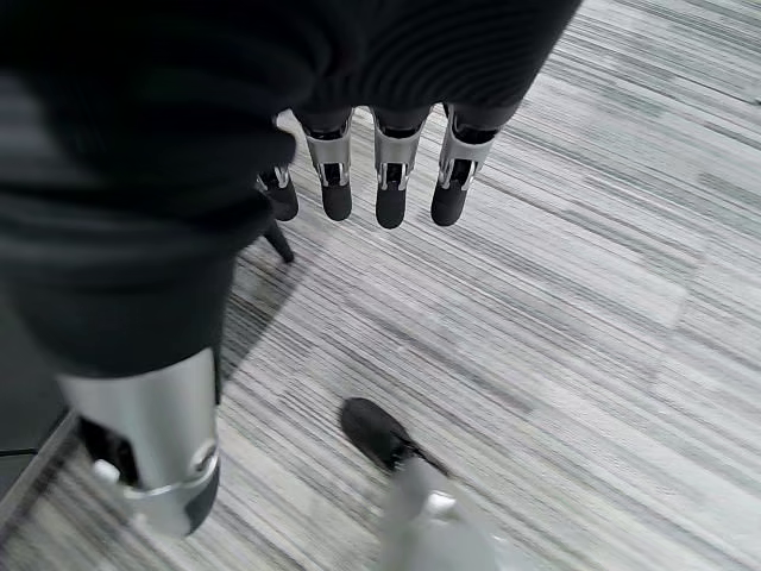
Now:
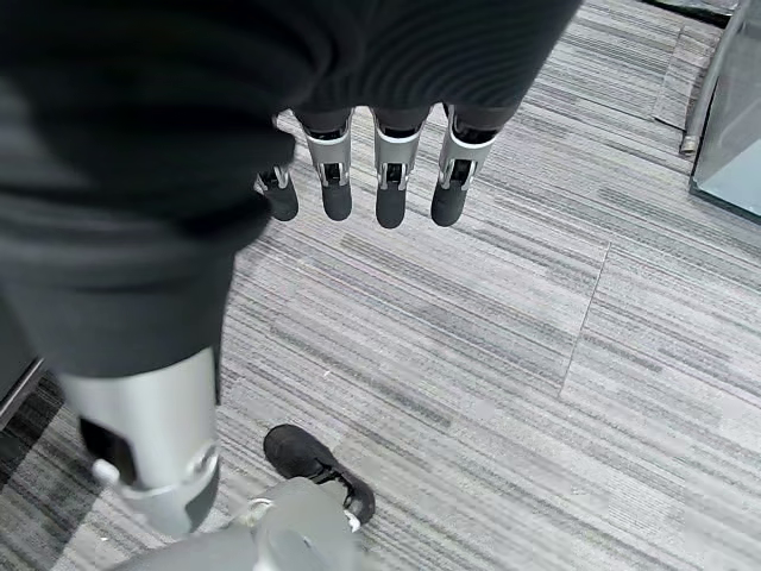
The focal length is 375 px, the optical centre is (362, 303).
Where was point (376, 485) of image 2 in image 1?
[452, 466]
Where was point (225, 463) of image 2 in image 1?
[300, 428]
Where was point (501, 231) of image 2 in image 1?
[590, 212]
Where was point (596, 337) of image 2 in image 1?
[692, 331]
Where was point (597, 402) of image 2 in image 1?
[692, 400]
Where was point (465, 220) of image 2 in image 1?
[549, 199]
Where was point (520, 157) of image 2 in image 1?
[611, 135]
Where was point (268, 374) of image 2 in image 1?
[342, 345]
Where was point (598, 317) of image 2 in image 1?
[695, 309]
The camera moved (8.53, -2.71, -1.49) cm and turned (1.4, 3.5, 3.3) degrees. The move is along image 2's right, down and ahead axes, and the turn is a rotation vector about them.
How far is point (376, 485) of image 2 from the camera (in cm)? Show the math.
In image 1: (452, 466)
Lens distortion: small
Corrected for the turn = (452, 466) rotated by (-1.4, -3.5, -3.3) degrees = (438, 470)
Parallax in x = 438 − 376 = 62 px
Pixels from centre = 438 − 362 = 76 px
Depth = (focal length × move right − pixels from centre × move ahead) / parallax = (375 × 8.53 − 76 × (-1.49)) / 62 = (3198.75 − (-113.24)) / 62 = 3311.99 / 62 = 53.4 cm
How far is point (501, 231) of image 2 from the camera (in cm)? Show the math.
In image 1: (590, 212)
Lens distortion: small
Corrected for the turn = (590, 212) rotated by (-1.4, -3.5, -3.3) degrees = (553, 213)
Parallax in x = 553 − 501 = 52 px
Pixels from centre = 553 − 362 = 191 px
Depth = (focal length × move right − pixels from centre × move ahead) / parallax = (375 × 8.53 − 191 × (-1.49)) / 52 = (3198.75 − (-284.59)) / 52 = 3483.34 / 52 = 67.0 cm
